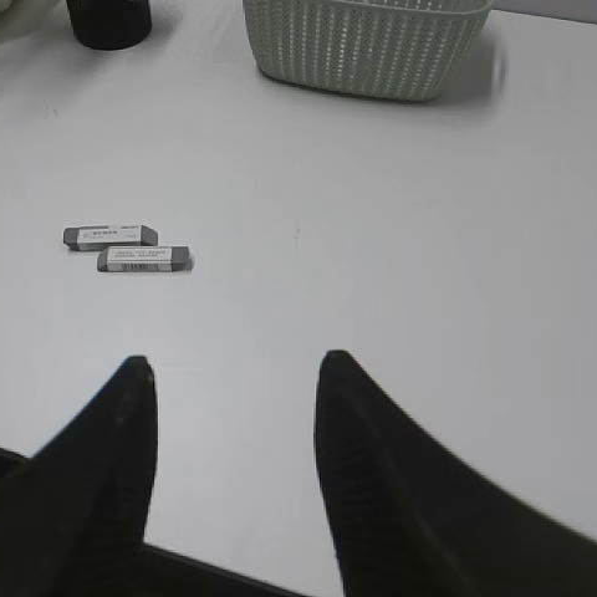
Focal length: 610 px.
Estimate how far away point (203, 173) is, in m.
0.476
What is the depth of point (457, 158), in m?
0.483
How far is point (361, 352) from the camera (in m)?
0.380
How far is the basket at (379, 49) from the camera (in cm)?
49.5
